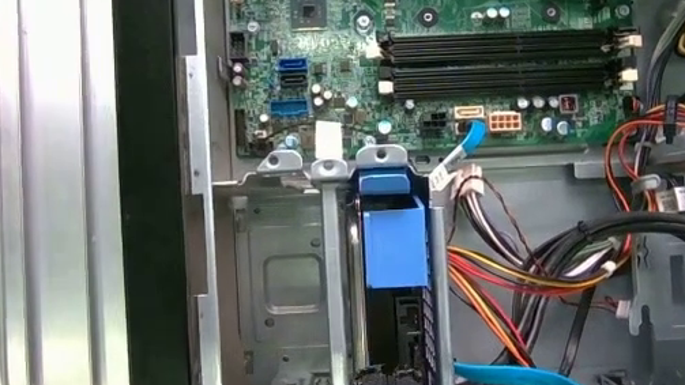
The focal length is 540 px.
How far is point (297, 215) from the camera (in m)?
0.343
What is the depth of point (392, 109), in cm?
33.0
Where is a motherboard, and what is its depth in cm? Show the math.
Location: (392, 17)
Endpoints: (229, 9), (631, 9)
Apparent size = 631 − 229 = 402 px
Physical size ≈ 24.8 cm
Distance from the camera = focal length × physical size / apparent size = 540 × 24.8 / 402 = 33.3 cm
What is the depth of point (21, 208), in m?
0.344
